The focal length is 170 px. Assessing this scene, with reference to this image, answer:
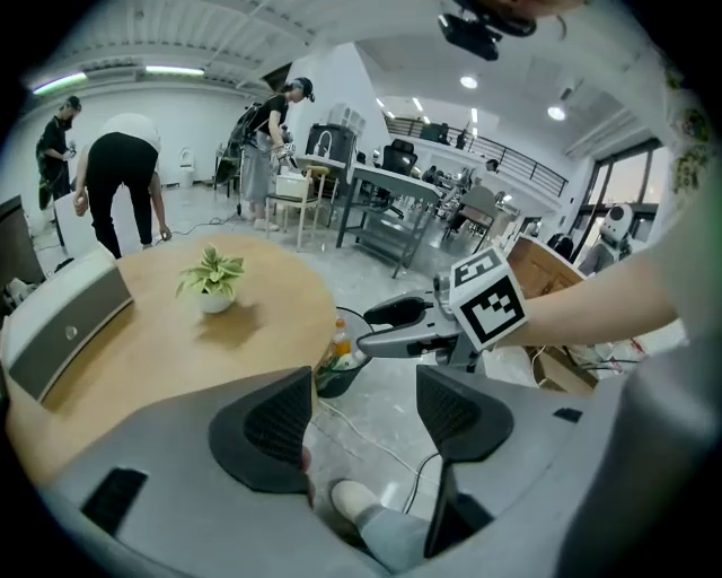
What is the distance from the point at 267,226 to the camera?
125.1 cm

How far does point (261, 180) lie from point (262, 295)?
1.572 m

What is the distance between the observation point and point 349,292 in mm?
1100

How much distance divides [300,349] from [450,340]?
18.0 cm

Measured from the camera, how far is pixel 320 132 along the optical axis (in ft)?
5.756

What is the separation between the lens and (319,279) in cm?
34.5

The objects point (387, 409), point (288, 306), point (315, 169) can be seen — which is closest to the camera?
point (288, 306)

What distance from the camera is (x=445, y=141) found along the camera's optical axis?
427.1 cm

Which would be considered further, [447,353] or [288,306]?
[288,306]

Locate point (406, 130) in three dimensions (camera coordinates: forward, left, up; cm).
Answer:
(457.1, -146.7, 542.7)

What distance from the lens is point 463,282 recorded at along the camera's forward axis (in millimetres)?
150

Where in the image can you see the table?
[254,327]

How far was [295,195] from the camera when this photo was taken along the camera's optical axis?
1.146 meters

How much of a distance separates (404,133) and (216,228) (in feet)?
21.303

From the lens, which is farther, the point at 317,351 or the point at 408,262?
the point at 408,262

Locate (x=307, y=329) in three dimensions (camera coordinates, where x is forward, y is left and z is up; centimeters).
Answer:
(23.5, 8.3, -6.2)

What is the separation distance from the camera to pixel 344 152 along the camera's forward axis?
1.936 meters

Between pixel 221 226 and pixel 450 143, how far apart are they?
653.1 centimetres
